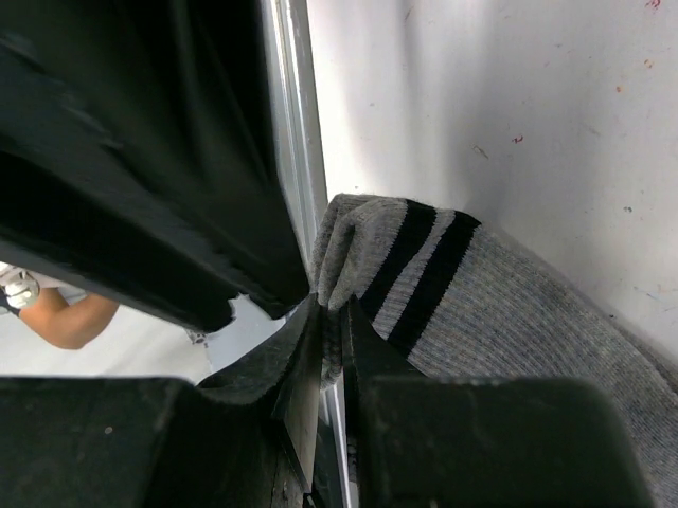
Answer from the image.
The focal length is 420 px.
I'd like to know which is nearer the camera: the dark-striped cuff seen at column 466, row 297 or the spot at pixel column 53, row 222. The spot at pixel column 53, row 222, it seems.
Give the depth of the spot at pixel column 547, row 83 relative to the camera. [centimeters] The camera is 11.1 cm from the spot at pixel column 547, row 83.
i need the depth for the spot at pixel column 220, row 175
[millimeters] Looks like 72 mm.
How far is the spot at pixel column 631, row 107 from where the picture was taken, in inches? Estimated at 3.7 in.
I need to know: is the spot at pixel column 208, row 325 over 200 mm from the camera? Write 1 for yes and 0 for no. 0
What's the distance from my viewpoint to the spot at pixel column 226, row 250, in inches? 3.0 in from the camera.
